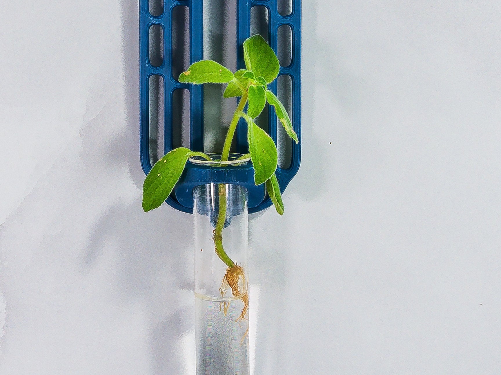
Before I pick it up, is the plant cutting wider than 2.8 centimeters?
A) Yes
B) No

A)

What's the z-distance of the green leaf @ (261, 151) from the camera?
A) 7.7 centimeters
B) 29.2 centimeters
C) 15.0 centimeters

B)

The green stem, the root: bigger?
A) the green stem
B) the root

A)

